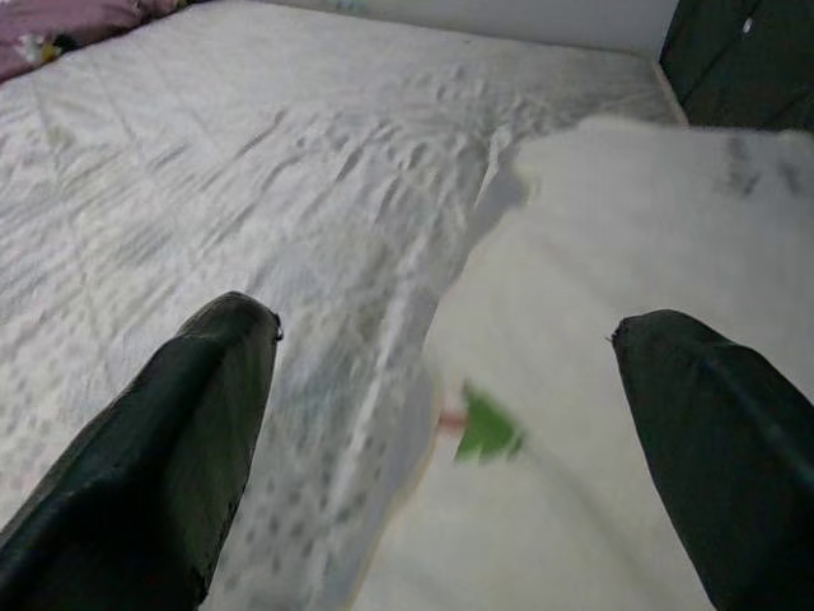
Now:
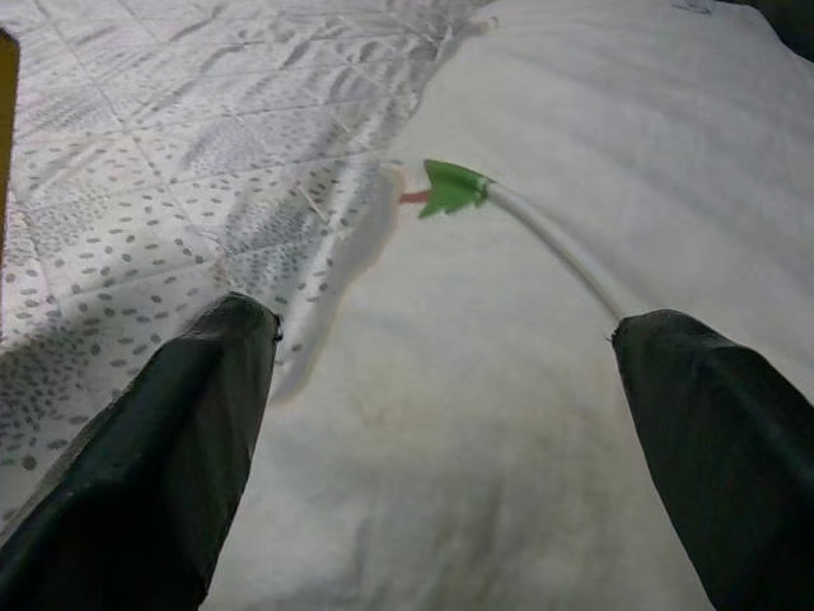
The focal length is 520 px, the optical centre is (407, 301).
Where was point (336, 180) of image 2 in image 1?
[383, 313]
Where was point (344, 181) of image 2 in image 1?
[391, 314]
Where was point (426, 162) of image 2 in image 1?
[465, 382]
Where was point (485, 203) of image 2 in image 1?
[519, 454]
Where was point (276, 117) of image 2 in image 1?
[329, 242]
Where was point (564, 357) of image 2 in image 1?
out of view
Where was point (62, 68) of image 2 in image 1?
[142, 195]
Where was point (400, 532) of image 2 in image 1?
out of view
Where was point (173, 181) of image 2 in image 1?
hidden
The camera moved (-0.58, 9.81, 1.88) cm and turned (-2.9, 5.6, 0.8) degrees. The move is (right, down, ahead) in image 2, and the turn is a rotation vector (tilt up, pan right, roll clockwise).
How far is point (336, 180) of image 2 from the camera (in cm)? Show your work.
Match in image 1: (383, 313)
Lens distortion: small
Corrected for the turn = (383, 313) rotated by (2.9, -5.6, -0.8) degrees = (332, 287)
Disparity in y = 287 - 180 = 107 px
Pixels from centre = 287 - 301 = -14 px
Depth = (focal length * move down - pixels from centre * move ahead) / disparity = (520 * 9.81 - (-14) * 1.88) / 107 = (5101.2 - (-26.32)) / 107 = 5127.52 / 107 = 47.9 cm
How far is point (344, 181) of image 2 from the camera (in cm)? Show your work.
Match in image 1: (391, 314)
Lens distortion: small
Corrected for the turn = (391, 314) rotated by (2.9, -5.6, -0.8) degrees = (340, 288)
Disparity in y = 288 - 181 = 107 px
Pixels from centre = 288 - 301 = -13 px
Depth = (focal length * move down - pixels from centre * move ahead) / disparity = (520 * 9.81 - (-13) * 1.88) / 107 = (5101.2 - (-24.44)) / 107 = 5125.64 / 107 = 47.9 cm
